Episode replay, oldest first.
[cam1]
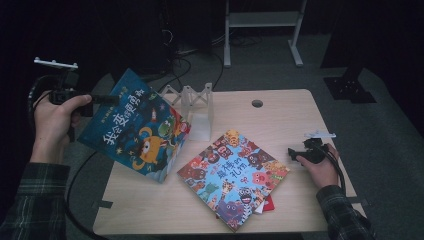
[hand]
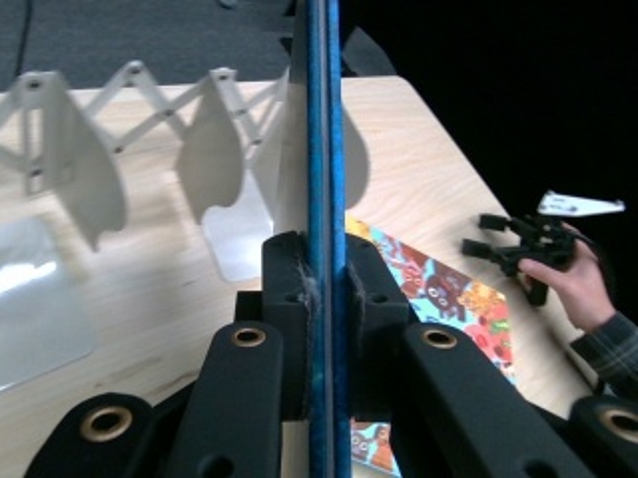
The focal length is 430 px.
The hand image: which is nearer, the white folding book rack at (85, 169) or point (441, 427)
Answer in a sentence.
Point (441, 427) is the nearer one.
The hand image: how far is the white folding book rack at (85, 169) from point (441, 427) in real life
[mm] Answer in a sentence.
They're about 316 mm apart.
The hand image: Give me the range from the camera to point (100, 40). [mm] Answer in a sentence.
That's 1401 mm.
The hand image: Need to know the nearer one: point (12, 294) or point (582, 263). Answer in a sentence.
It's point (12, 294).
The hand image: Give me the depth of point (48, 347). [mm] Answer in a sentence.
I'd estimate 323 mm.
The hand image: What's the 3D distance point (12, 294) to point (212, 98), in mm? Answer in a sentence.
They're about 229 mm apart.
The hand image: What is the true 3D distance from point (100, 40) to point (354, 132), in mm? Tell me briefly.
About 1407 mm, straight-line.
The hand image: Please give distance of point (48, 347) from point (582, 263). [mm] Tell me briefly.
Best guess: 615 mm.
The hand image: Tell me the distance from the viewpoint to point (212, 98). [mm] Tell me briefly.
Around 355 mm.
